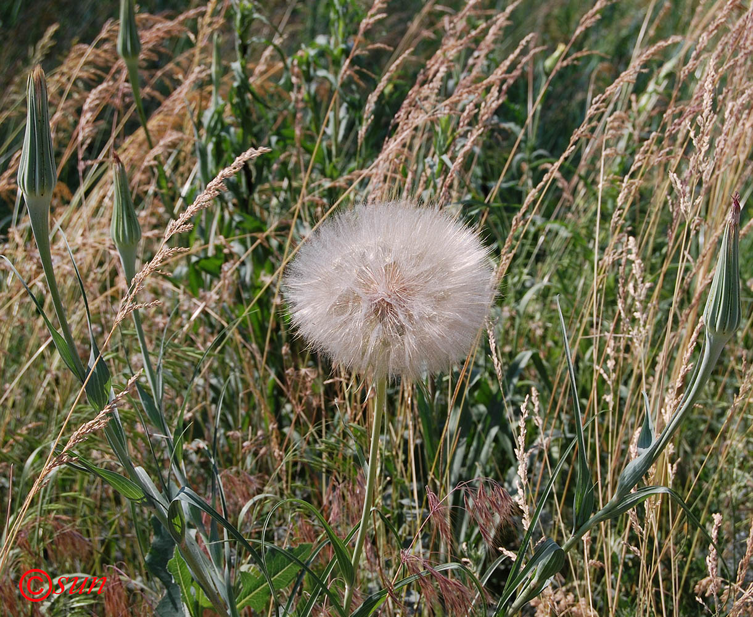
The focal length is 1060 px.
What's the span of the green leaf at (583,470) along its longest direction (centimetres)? 10.1 centimetres
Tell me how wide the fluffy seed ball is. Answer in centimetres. 9.6 centimetres
